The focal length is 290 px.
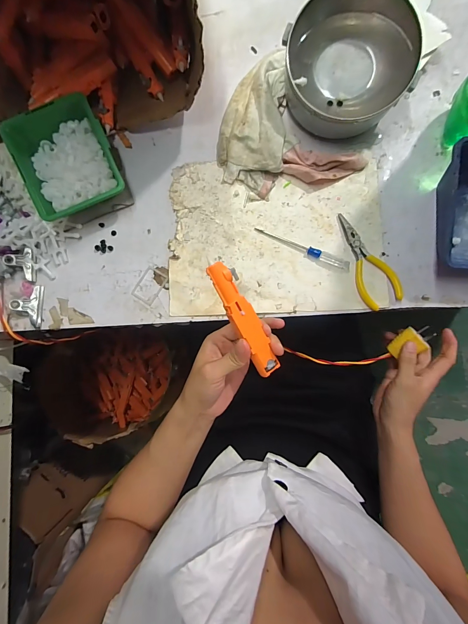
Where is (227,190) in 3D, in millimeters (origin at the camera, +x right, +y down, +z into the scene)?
(-9, -162, 390)

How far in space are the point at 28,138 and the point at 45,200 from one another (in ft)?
0.276

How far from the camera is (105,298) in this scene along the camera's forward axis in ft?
1.261

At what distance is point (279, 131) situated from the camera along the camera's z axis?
0.366 m

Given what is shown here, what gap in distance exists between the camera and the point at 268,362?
0.289m

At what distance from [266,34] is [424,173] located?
0.946 feet

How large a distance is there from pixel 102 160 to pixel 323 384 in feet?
1.456

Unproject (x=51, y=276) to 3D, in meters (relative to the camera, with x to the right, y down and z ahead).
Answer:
(-0.244, -0.047, 0.390)

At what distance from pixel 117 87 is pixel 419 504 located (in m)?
0.661

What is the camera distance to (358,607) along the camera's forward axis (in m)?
0.179

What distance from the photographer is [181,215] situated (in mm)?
389

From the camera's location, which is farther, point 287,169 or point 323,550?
point 287,169

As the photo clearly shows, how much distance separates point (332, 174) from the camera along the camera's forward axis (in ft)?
1.234

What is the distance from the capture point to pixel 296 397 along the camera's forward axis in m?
0.469

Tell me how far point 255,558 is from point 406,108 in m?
0.528

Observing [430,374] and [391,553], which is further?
[430,374]

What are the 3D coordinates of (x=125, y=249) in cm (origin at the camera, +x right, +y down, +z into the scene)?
(-14.5, -8.3, 38.9)

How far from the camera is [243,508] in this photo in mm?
268

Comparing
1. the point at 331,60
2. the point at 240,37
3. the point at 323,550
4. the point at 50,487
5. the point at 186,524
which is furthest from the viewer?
the point at 50,487

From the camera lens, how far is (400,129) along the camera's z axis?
38.0 centimetres

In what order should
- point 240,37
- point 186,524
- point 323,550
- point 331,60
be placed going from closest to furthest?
1. point 323,550
2. point 186,524
3. point 331,60
4. point 240,37

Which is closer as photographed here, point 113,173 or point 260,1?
point 113,173

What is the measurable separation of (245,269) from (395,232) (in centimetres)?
19.7
